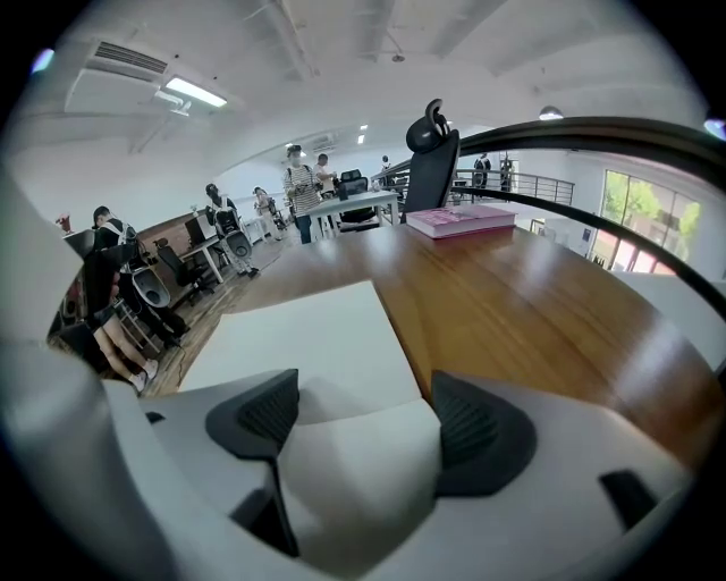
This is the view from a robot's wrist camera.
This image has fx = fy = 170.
Input: Distance from camera to the spot at (x=288, y=266): does it exceed 17 centimeters?
(1) No (2) Yes
Output: 2
Input: Could you work out the distance between the spot at (x=288, y=266) and the spot at (x=365, y=440)?
(1) 33.8 centimeters (2) 67.2 centimeters
Output: 1
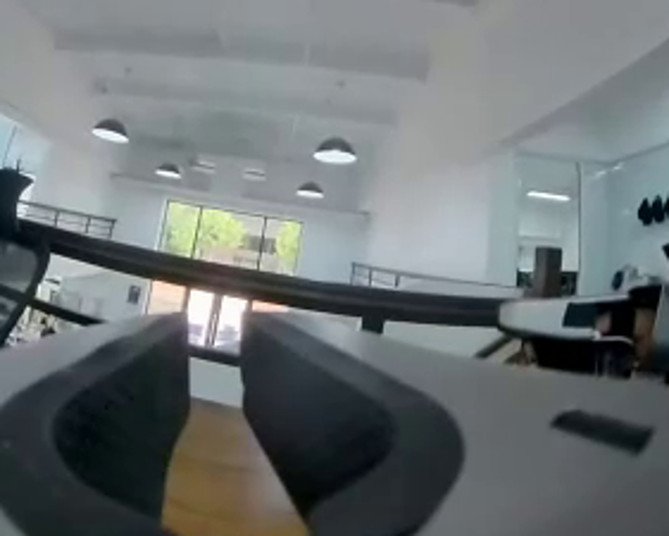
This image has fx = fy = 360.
Input: Distance from camera to the spot at (x=305, y=175): does it exceed 300 centimeters?
(1) Yes (2) No
Output: 1
Input: Could you work out the distance between the spot at (x=317, y=175) and the spot at (x=305, y=175)?
(1) 8.8 centimeters (2) 21.7 centimeters (3) 13.8 centimeters (4) 5.6 centimeters
Output: 2
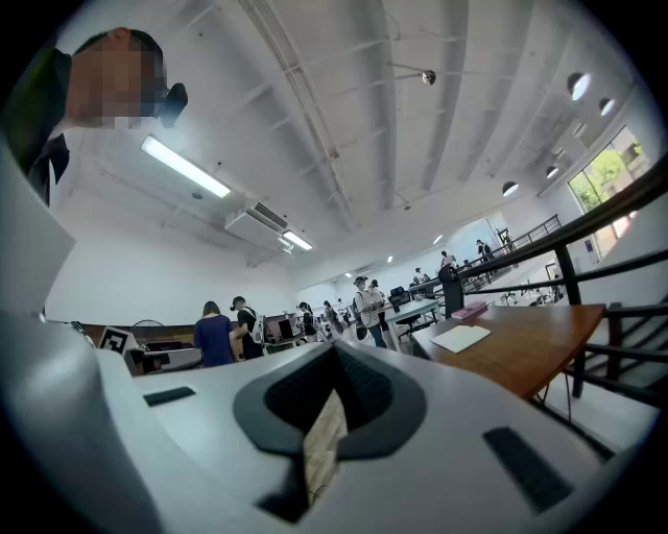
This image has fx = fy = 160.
Input: Distance from camera to the spot at (x=279, y=144): does it exceed 78 centimeters?
(1) No (2) Yes
Output: 2
Input: Could you work out the distance between the spot at (x=447, y=311) and the spot at (x=352, y=269)?
(1) 349.3 centimeters (2) 734.1 centimeters (3) 166.2 centimeters (4) 79.1 centimeters
Output: 1
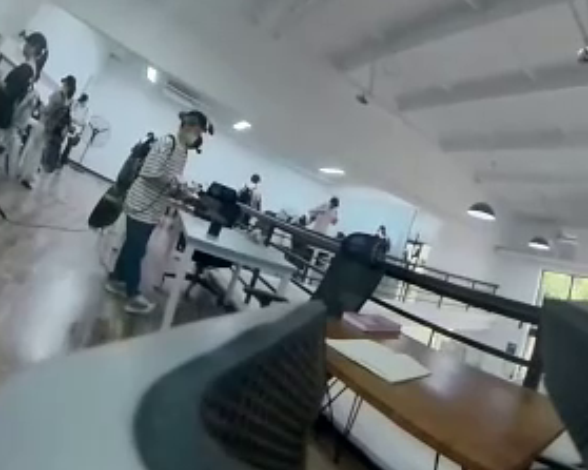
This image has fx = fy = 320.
Input: Distance from camera to the spot at (x=197, y=317): does it exceed 400 centimeters?
(1) No (2) Yes
Output: 1
Input: Could you work out the distance between the spot at (x=449, y=418) and the spot at (x=197, y=317)?
(1) 416.8 centimeters (2) 155.9 centimeters (3) 254.9 centimeters (4) 681.5 centimeters
Output: 3
